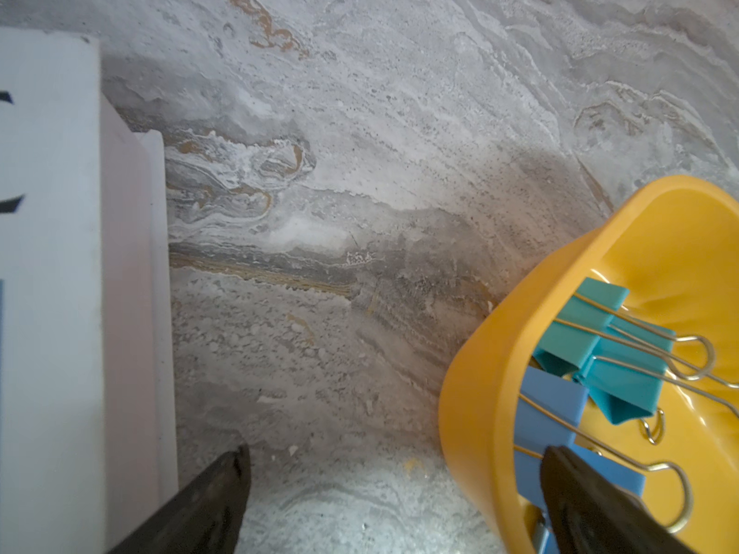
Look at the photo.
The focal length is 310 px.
| side offset from the jaws to the shallow mustard-yellow plastic tray @ (681, 245) | right 12 cm |
| the shallow mustard-yellow plastic tray @ (681, 245) along-axis offset from the fingertips | 6 cm |
| up/down move to align with the shallow mustard-yellow plastic tray @ (681, 245) (tool frame) | up 4 cm |
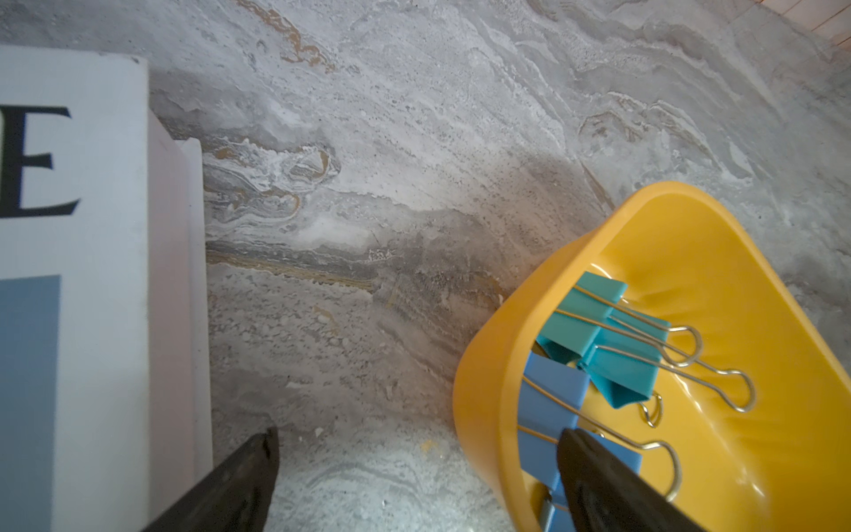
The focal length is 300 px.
| side offset from the jaws to the shallow mustard-yellow plastic tray @ (767, 460) | right 20 cm |
| the shallow mustard-yellow plastic tray @ (767, 460) along-axis offset from the fingertips | 5 cm |
| up/down move to align with the shallow mustard-yellow plastic tray @ (767, 460) (tool frame) | down 8 cm |
